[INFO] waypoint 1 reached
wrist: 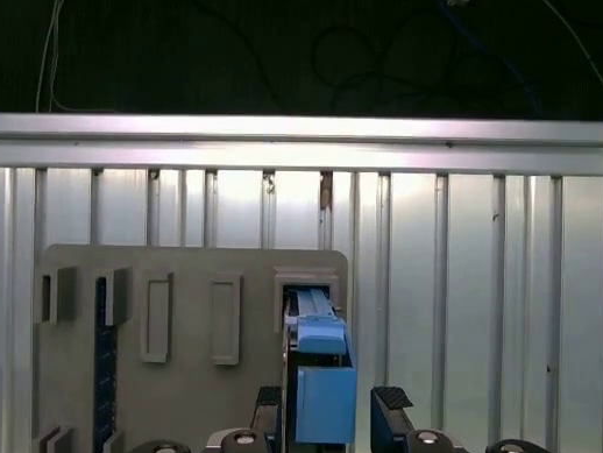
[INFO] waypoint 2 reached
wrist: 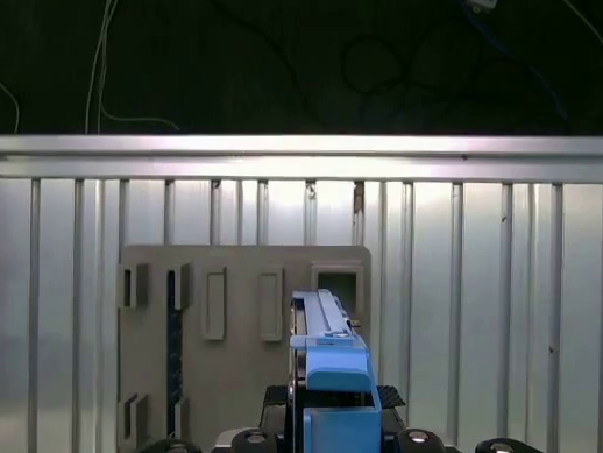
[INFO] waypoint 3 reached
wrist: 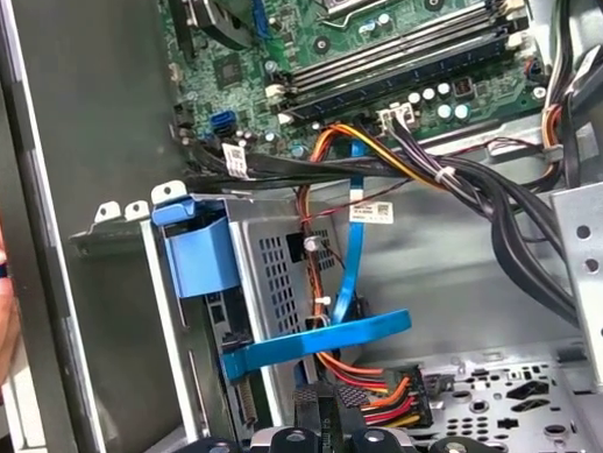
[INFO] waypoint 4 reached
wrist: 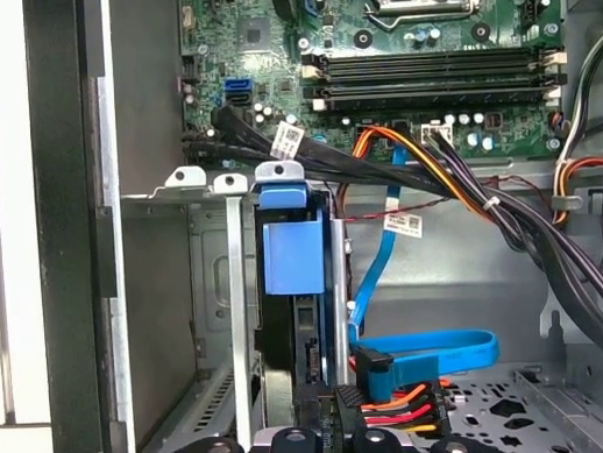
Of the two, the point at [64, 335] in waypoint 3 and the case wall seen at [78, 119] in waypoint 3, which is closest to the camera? The point at [64, 335] in waypoint 3
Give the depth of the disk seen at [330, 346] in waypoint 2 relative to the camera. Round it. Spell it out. Fourteen centimetres
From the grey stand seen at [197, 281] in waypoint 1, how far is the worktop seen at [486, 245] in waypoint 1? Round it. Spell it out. Twenty centimetres
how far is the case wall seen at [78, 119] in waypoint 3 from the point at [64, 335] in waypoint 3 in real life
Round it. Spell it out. Eleven centimetres
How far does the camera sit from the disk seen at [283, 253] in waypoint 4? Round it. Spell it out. Seventeen centimetres
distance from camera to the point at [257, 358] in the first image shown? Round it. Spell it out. Thirty-one centimetres
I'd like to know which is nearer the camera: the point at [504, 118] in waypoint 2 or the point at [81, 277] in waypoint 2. The point at [81, 277] in waypoint 2
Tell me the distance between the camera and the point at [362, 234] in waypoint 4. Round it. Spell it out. Thirty-two centimetres
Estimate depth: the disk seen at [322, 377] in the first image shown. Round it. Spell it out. Sixteen centimetres
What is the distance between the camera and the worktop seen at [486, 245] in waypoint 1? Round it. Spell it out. Thirty-two centimetres
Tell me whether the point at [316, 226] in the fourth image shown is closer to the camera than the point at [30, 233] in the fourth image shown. Yes
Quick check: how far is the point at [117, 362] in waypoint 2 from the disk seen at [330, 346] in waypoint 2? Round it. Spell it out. Thirty-one centimetres
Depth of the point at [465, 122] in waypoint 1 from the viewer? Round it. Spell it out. Thirty-two centimetres
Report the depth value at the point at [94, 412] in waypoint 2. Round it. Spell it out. Thirty-nine centimetres
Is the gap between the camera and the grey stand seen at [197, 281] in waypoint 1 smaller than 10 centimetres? No
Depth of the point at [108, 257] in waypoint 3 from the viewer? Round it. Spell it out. Twenty-five centimetres
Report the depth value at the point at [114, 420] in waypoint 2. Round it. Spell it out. Thirty-nine centimetres
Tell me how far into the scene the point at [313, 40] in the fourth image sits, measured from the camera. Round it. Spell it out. Thirty centimetres
